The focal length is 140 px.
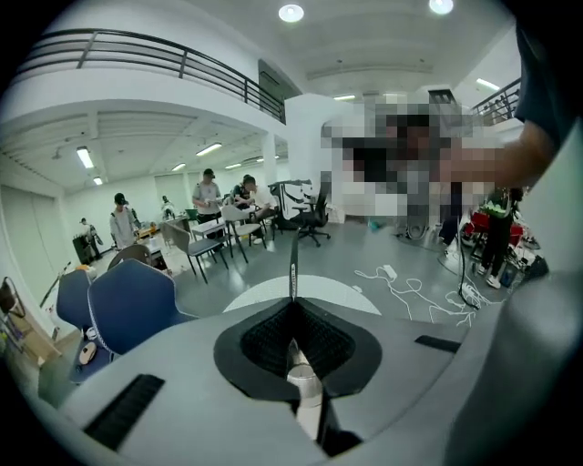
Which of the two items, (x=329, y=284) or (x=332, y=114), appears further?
(x=332, y=114)

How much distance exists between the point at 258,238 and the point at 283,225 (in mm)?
785

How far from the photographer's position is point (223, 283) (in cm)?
168.3

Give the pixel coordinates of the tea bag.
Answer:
(294,268)

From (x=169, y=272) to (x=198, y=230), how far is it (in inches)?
34.24

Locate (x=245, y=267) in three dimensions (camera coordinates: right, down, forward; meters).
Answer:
(-0.712, 0.557, 2.032)

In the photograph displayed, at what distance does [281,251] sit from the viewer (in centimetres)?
242.4

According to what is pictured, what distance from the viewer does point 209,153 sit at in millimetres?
4690

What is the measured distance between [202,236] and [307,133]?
413.3cm

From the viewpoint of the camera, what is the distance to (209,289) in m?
1.559

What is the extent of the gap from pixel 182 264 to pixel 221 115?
9.837 ft

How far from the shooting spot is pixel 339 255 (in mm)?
2113

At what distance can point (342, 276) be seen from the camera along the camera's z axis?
1.635 m

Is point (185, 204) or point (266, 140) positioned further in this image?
point (185, 204)

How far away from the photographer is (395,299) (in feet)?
3.695

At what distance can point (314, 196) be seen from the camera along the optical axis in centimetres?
391.6

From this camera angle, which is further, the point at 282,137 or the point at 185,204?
the point at 185,204

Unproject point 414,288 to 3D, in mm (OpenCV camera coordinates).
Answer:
(1381, 654, 1183)
